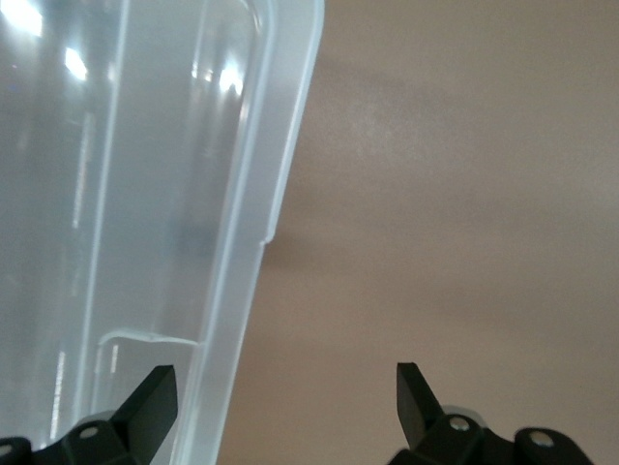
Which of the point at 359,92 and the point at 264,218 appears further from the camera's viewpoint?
the point at 359,92

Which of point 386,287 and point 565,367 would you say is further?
point 565,367

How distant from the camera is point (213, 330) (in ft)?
0.470

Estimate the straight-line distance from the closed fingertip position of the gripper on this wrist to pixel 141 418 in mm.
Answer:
63

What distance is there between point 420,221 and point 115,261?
0.251m

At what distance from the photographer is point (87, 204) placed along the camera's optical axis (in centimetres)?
28.3

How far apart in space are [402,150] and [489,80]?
0.298 feet

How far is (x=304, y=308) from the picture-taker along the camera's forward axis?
1.128 ft

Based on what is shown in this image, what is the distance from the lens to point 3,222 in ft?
0.930

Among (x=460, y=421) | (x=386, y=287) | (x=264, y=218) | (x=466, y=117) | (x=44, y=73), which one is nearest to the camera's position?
(x=460, y=421)

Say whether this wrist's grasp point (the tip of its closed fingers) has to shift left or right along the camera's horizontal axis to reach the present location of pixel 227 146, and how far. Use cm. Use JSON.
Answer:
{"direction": "left", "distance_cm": 4.9}

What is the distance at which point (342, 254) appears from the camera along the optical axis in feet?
1.095

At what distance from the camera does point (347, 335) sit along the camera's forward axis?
1.167 feet

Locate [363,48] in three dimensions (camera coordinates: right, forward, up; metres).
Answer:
(0.040, 0.291, 0.145)

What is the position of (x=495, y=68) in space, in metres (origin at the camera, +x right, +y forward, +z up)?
(0.151, 0.305, 0.136)

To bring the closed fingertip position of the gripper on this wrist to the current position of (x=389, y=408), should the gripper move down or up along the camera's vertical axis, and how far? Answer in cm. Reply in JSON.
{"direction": "down", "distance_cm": 11.9}

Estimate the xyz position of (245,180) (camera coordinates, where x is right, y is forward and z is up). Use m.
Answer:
(-0.023, 0.127, 0.018)

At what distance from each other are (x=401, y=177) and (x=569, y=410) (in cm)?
33.0

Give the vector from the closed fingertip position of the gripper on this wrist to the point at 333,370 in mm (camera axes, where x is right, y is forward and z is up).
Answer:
(31, 200, -73)

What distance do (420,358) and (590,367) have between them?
0.630 feet

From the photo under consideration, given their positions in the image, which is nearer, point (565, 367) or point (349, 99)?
point (349, 99)

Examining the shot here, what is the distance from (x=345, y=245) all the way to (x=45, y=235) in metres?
0.241

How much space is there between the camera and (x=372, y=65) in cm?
29.5

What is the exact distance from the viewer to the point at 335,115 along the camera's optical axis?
11.89 inches

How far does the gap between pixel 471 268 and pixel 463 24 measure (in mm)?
209

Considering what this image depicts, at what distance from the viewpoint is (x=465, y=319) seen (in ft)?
1.196

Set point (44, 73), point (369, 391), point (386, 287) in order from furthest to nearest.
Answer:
point (369, 391) → point (386, 287) → point (44, 73)
